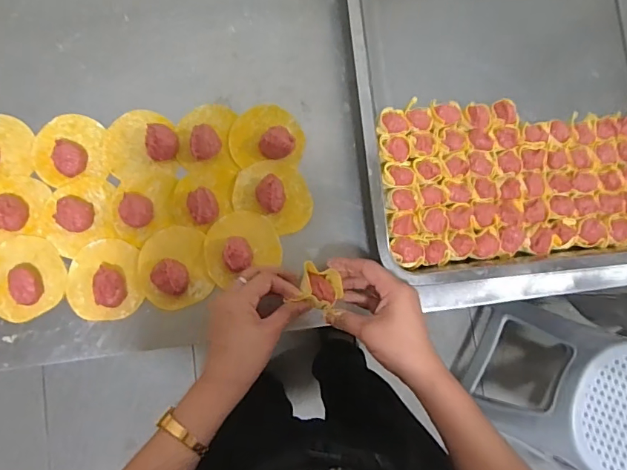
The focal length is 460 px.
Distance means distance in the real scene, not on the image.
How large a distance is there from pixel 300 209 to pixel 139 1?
0.993 ft

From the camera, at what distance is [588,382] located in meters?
0.866

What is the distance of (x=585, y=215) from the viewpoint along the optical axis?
502mm

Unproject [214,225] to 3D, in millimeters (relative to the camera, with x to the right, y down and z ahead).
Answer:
(-106, -10, 486)

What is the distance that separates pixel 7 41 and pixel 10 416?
42.38 inches

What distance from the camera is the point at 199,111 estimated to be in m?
0.500

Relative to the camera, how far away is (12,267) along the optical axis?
46.1 centimetres

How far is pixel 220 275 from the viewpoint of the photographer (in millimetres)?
486

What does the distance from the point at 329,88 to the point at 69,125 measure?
28.9 cm

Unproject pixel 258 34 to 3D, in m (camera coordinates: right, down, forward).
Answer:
(-0.063, -0.230, 0.521)

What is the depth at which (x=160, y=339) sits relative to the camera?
1.565 feet

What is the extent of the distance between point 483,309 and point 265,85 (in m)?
1.020

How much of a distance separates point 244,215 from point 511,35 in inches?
15.75

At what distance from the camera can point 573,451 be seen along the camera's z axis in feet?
2.793

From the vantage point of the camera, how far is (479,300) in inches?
20.28

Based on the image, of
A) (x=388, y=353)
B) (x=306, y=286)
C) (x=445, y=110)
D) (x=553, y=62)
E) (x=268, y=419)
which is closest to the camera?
(x=388, y=353)

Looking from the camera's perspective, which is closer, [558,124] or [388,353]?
[388,353]

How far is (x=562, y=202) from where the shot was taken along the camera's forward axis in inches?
19.92

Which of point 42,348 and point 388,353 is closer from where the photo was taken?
point 388,353

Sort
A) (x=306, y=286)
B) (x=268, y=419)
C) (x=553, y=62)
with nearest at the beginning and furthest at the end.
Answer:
1. (x=306, y=286)
2. (x=553, y=62)
3. (x=268, y=419)

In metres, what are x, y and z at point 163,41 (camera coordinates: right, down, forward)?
(-0.171, -0.220, 0.513)

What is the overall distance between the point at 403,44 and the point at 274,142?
205 mm

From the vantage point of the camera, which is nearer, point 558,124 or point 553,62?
point 558,124
